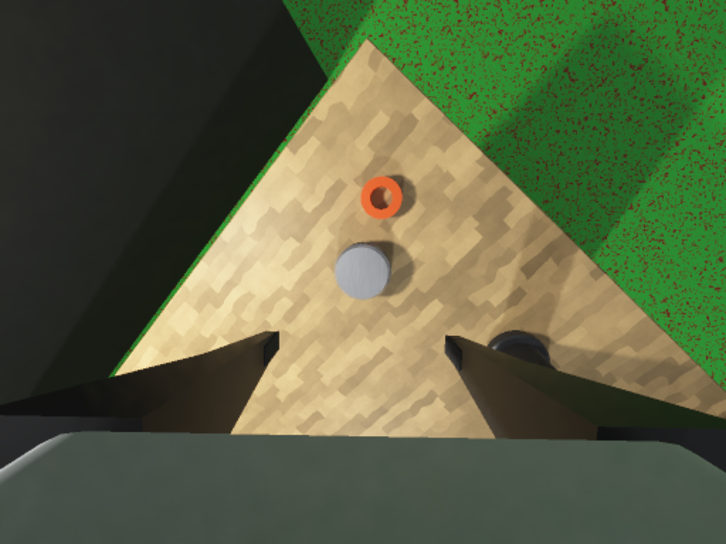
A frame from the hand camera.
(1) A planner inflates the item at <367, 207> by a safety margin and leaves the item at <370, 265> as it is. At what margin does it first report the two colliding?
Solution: 1.5 inches.
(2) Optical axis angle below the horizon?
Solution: 75°.
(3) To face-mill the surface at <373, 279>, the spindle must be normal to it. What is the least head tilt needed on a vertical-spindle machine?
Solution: 0°.
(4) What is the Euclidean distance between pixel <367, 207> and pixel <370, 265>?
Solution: 3.3 inches.
